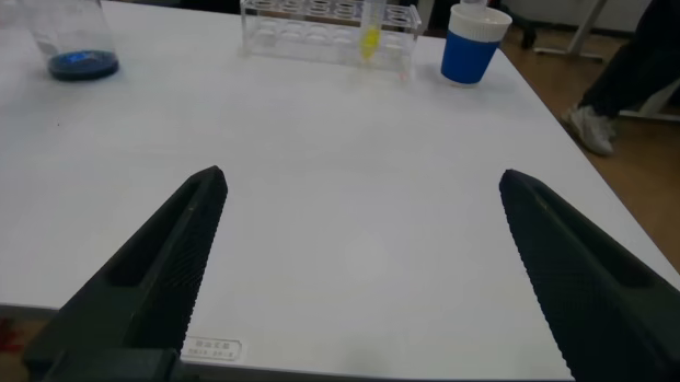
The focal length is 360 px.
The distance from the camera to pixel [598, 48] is 297.1 cm.
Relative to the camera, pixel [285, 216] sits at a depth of 29.1 cm.
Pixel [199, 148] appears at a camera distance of 34.6 cm.
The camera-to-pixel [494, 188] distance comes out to 34.3 cm.
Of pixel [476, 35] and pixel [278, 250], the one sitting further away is pixel [476, 35].
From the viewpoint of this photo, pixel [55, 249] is 24.7 cm away.
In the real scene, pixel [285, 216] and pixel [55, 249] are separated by 16.4 cm, point to point.
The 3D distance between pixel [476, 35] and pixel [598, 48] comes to 336.3 cm.
